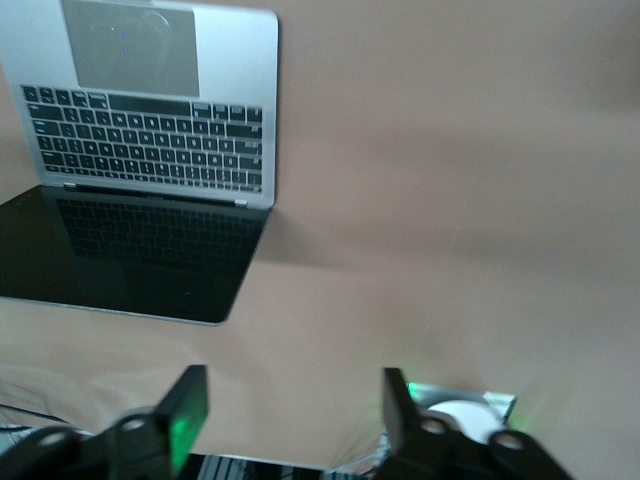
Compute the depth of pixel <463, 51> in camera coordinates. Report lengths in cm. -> Roughly 38.7 cm
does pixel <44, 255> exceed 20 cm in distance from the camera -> Yes
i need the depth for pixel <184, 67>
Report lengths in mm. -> Roughly 407 mm
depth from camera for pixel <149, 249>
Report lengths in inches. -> Roughly 15.4 in
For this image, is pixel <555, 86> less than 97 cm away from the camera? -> Yes
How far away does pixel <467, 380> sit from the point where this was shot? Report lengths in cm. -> Roughly 60.9 cm
